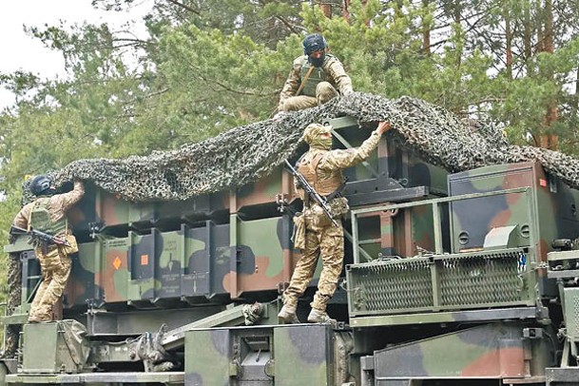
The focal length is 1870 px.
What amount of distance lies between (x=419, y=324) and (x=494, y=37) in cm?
2231

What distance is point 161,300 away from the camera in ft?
60.1

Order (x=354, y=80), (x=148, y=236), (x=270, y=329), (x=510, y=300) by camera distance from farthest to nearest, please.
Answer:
(x=354, y=80) → (x=148, y=236) → (x=270, y=329) → (x=510, y=300)

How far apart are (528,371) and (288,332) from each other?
9.24 feet

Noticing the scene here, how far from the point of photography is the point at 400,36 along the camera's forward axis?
2712 centimetres

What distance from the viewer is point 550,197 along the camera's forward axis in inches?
544

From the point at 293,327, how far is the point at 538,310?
2814mm

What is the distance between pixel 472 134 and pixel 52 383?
4.95 m

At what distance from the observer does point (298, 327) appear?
14.6 m

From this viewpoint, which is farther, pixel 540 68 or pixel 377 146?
pixel 540 68

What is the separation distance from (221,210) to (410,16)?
10307mm

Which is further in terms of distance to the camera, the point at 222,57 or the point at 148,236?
the point at 222,57

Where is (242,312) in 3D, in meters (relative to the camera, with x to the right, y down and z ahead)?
(-0.41, 1.05, 16.41)

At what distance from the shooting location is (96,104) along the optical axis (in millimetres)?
36937

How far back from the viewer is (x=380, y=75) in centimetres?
2691

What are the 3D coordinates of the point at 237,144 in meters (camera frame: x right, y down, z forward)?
(-0.48, -0.45, 17.09)

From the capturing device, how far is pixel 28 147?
39.1 meters

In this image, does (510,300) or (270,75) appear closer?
(510,300)

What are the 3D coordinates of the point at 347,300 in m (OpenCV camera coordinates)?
(0.48, 0.90, 15.52)

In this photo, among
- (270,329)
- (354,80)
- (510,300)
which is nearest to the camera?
(510,300)

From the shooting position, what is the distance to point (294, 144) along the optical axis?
16250mm

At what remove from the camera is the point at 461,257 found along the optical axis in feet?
42.8

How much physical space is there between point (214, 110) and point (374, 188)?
63.9 ft
